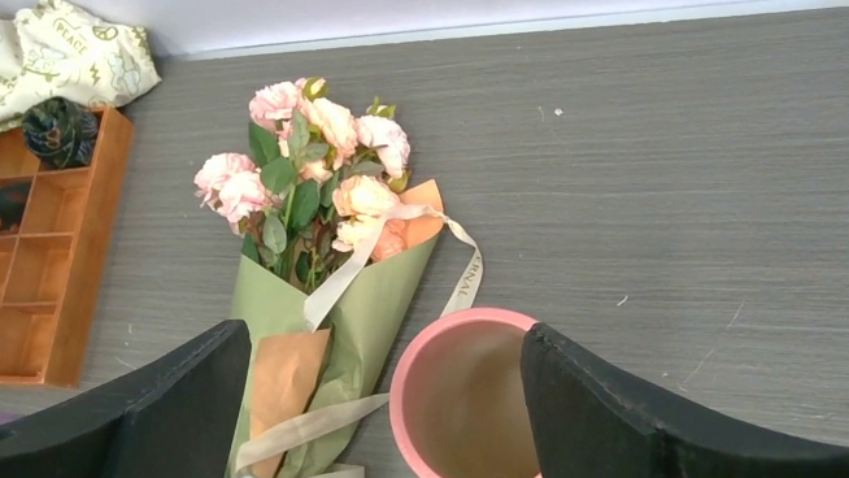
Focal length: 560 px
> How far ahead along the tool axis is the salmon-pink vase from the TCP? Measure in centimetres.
4.4 cm
